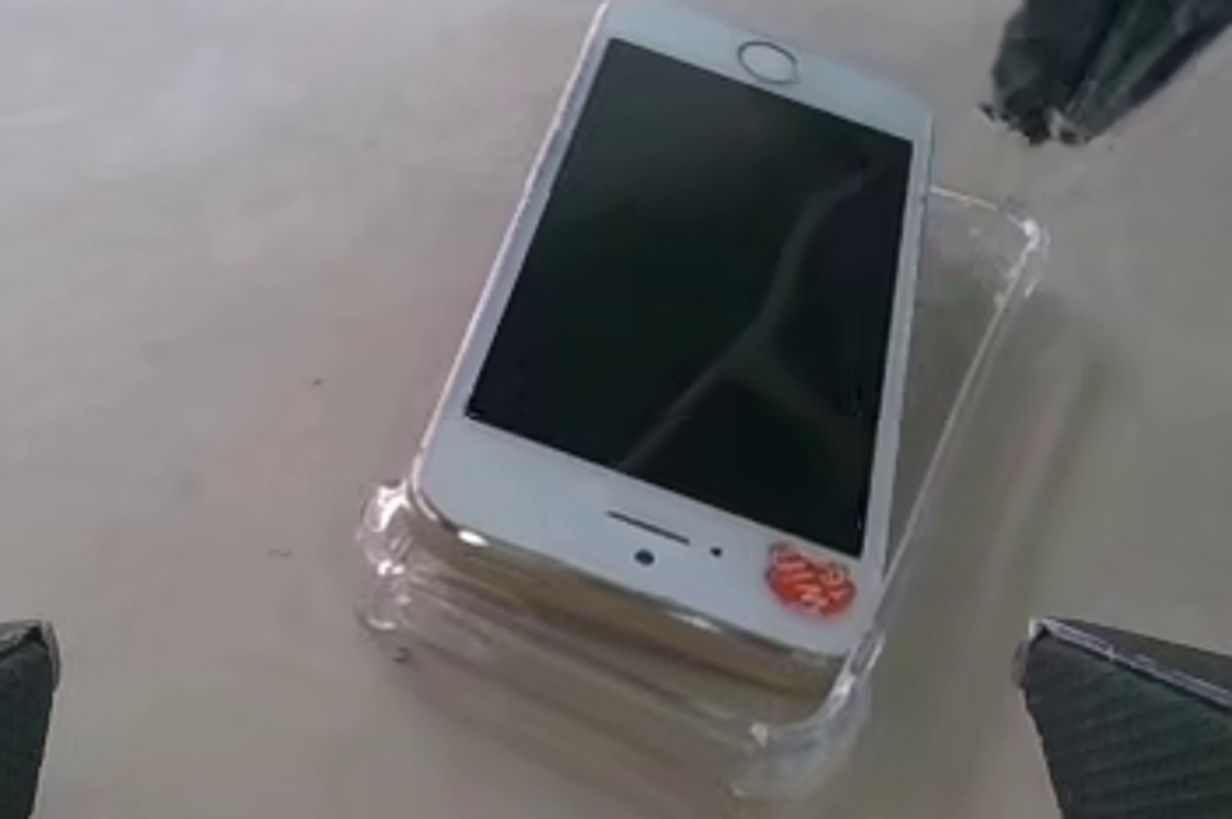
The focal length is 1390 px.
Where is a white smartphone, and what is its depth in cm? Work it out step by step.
Position in the image: (673, 400)
Edge pixels: (506, 248), (900, 385)
Size in the image = √((900 - 506)² + (385 - 248)²) = 417 px
Actual size ≈ 5.5 cm
Depth = focal length · actual size / size in the image = 1390 · 5.5 / 417 = 18.3 cm
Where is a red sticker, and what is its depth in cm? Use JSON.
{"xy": [813, 586], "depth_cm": 16.0}
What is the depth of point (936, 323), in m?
0.204
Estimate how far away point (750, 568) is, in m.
0.161
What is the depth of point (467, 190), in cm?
22.1
